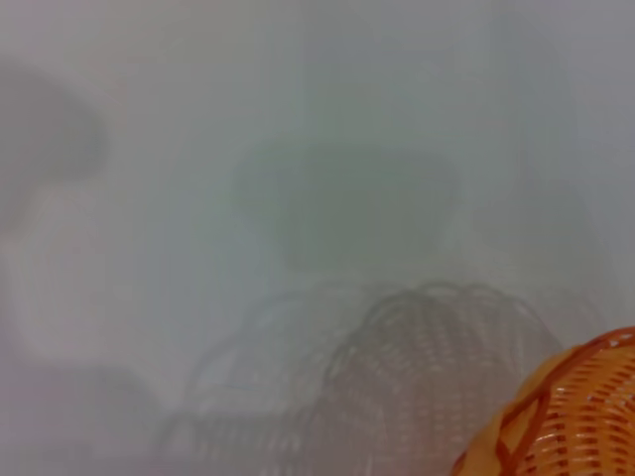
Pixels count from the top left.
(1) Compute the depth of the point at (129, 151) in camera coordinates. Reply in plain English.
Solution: The point at (129, 151) is at a depth of 8.0 inches.
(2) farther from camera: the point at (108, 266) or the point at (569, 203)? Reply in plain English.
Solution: Between the point at (108, 266) and the point at (569, 203), the more distant from the lens is the point at (569, 203).
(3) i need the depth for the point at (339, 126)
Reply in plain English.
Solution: From the lens, the point at (339, 126) is about 10.6 inches away.
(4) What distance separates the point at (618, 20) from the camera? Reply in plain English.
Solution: Seen from the camera, the point at (618, 20) lies at a depth of 17.8 inches.
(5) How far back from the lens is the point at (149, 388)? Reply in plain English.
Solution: The point at (149, 388) has a depth from the camera of 7.5 inches.
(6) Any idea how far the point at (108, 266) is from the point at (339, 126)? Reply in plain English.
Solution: The point at (339, 126) lies at a distance from the point at (108, 266) of about 4.9 inches.
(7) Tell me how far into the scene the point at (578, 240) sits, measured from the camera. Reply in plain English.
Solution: The camera is separated from the point at (578, 240) by 14.6 inches.
